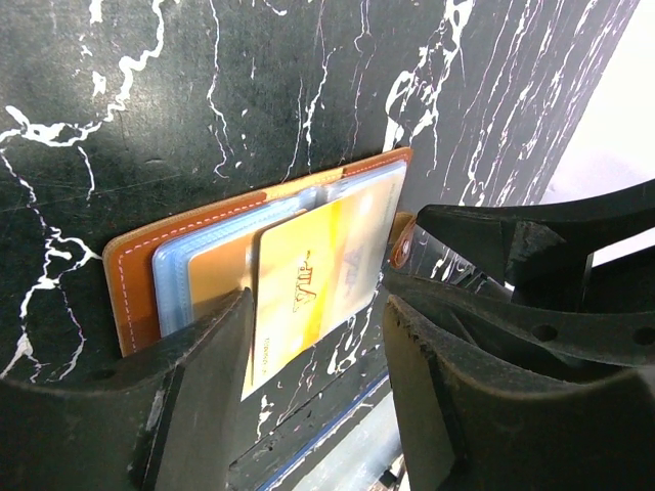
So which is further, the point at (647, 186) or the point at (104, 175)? The point at (647, 186).
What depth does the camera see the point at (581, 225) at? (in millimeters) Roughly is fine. 196 mm.
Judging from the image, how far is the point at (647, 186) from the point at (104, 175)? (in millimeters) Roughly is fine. 225 mm.
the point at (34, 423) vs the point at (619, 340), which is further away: The point at (619, 340).
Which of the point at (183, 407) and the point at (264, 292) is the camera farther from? The point at (264, 292).
